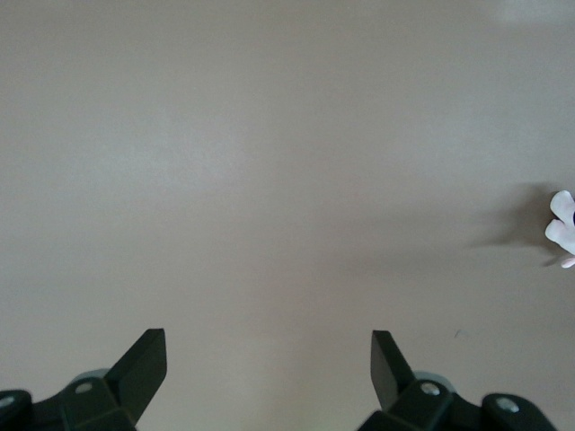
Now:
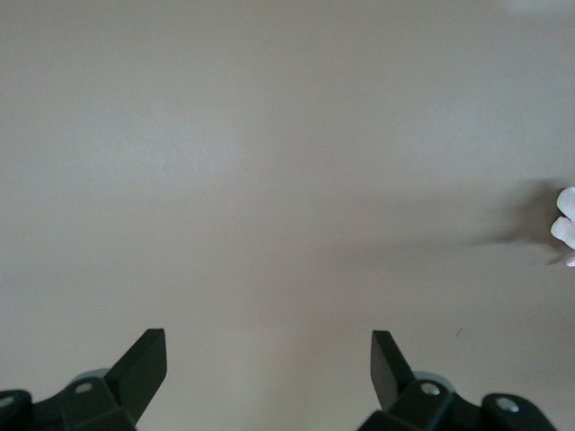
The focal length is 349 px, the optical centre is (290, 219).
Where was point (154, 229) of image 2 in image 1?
[158, 232]
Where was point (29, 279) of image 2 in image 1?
[34, 282]
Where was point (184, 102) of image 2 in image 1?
[188, 109]
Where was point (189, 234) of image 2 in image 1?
[192, 237]
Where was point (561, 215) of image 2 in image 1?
[554, 218]
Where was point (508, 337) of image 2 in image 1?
[505, 338]
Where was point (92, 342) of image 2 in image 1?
[96, 344]
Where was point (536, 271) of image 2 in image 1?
[532, 273]
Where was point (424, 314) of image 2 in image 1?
[423, 316]
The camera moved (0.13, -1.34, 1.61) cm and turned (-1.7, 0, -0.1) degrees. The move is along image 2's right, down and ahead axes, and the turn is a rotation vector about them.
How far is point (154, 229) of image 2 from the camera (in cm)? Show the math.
Same point in image 1: (158, 232)
Lens distortion: small
With the camera's turn undone = (158, 232) rotated by (1.7, 0, 0.1) degrees = (158, 221)
Parallax in y = 221 - 229 = -8 px, too small to triangulate
Depth ≈ 63.8 cm
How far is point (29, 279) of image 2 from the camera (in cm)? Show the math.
Same point in image 1: (34, 282)
Lens distortion: small
With the camera's turn undone = (34, 282) rotated by (1.7, 0, 0.1) degrees = (35, 271)
Parallax in y = 271 - 279 = -8 px, too small to triangulate
Depth ≈ 65.1 cm
